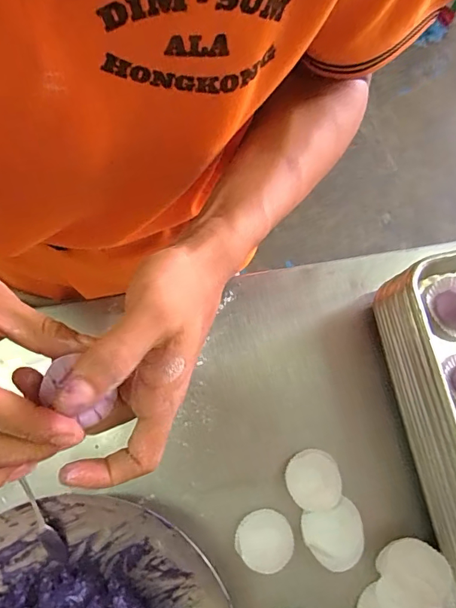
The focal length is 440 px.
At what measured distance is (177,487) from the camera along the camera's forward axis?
1.561 feet

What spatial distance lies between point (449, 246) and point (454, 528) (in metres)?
0.303

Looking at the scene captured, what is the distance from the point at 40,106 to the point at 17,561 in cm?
42.5

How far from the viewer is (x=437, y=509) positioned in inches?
17.09

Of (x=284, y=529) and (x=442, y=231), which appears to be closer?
(x=284, y=529)

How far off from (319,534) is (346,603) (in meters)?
0.074

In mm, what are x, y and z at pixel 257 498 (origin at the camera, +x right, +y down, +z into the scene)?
(31, 212, 465)

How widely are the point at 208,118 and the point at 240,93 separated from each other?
0.084 ft

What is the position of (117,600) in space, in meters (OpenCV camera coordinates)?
(-0.108, 0.289, 0.409)

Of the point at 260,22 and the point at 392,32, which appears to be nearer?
the point at 260,22

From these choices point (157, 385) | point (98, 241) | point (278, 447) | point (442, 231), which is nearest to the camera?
point (157, 385)

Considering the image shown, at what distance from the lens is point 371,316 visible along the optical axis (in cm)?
52.6

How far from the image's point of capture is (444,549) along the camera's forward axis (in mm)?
428

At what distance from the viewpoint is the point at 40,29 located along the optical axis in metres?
0.204

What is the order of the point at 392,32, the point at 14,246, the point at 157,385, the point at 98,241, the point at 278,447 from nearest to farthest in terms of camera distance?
the point at 157,385, the point at 392,32, the point at 14,246, the point at 98,241, the point at 278,447

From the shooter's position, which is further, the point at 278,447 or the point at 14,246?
the point at 278,447

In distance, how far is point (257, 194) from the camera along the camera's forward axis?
0.906 ft

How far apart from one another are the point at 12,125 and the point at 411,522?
49.9 centimetres

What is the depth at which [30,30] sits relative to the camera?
0.203 meters

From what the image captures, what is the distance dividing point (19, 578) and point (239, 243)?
41.9cm

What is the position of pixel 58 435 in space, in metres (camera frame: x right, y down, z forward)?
(-0.078, 0.061, 0.198)

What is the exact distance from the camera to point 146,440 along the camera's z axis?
0.224 meters

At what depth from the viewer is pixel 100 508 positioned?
0.423 m
